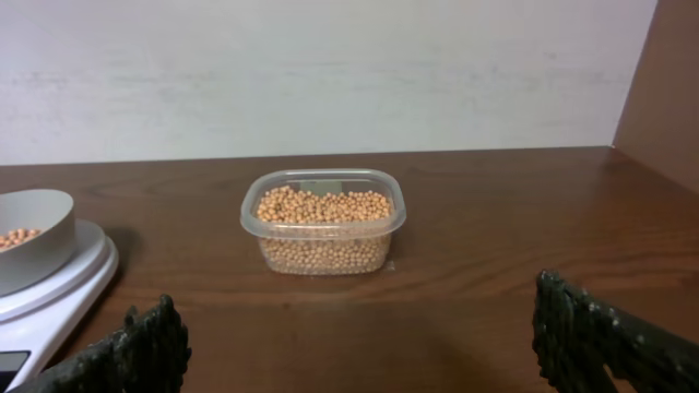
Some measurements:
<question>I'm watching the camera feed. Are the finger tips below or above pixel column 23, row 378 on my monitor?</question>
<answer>Above.</answer>
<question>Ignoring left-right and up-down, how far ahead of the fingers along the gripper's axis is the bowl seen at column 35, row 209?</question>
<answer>9.8 inches.</answer>
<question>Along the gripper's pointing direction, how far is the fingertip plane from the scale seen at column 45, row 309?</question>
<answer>6.3 inches.</answer>
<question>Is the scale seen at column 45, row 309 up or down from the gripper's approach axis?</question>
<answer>Down.</answer>
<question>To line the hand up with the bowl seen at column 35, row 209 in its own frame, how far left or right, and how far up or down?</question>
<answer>Left: 12.7 inches, then down: 3.7 inches.</answer>
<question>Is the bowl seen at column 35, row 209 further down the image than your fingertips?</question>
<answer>No.</answer>
